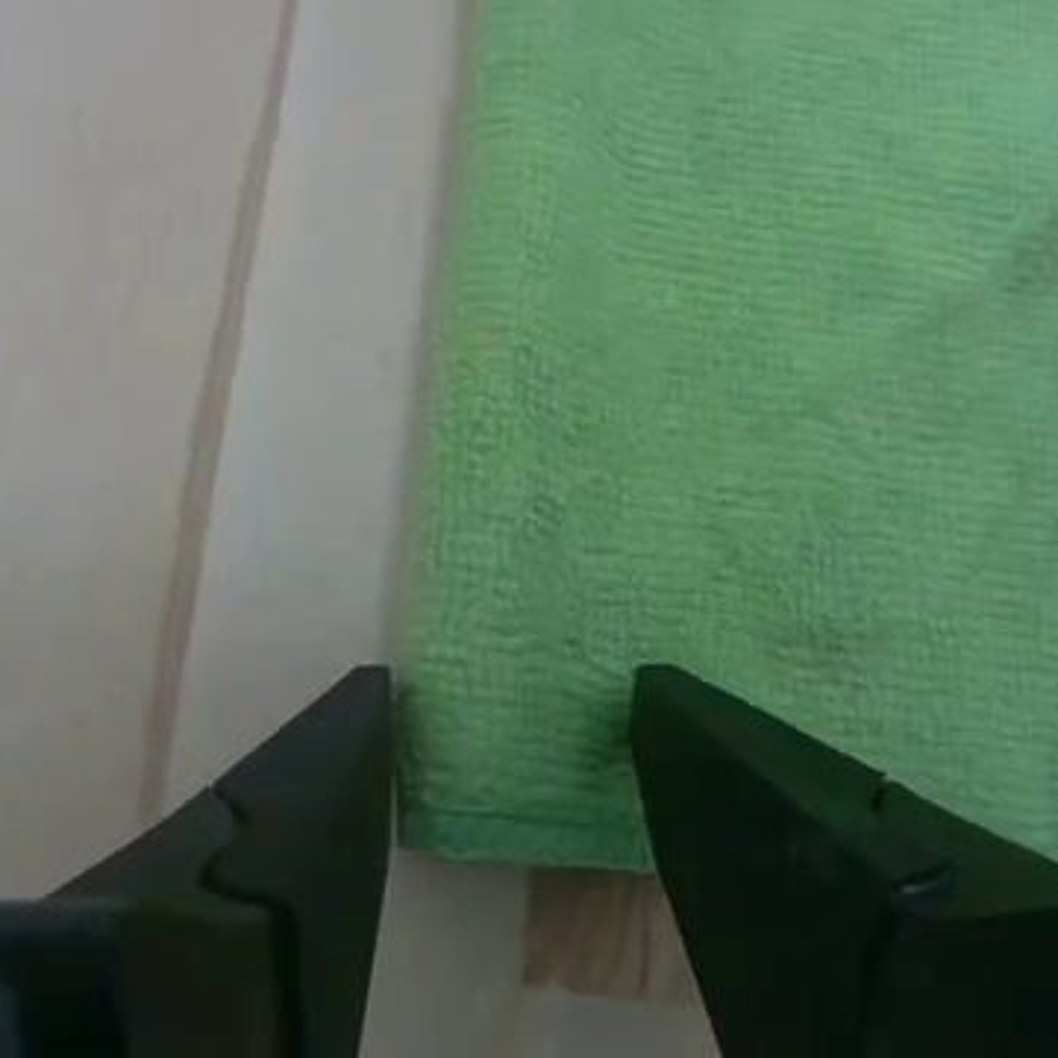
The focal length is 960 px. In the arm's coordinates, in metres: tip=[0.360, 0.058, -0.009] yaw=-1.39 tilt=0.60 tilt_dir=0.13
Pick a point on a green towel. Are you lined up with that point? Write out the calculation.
Green towel: at (894, 445)
Where the gripper would land, going straight down: (515, 696)
Gap right in the image ≈ 0.049 m
Gap up in the image ≈ 0.032 m
Image right, in the arm's axes = (cos(yaw), sin(yaw)) = (cos(-1.39), sin(-1.39)) = (0.180, -0.984)
Image up, in the arm's axes = (-sin(yaw), cos(yaw)) = (0.984, 0.180)
Move = gap right * image right + gap up * image up = 0.049 * (0.180, -0.984) + 0.032 * (0.984, 0.180) = (0.040, -0.042) m
Goal = tip + move = (0.360, 0.058) + (0.040, -0.042) = (0.400, 0.016) m
Length of the move = sqrt(0.040^2 + (-0.042)^2) = 0.058 m
Lined up (within 0.02 m)? 0.058 >= 0.02, so no
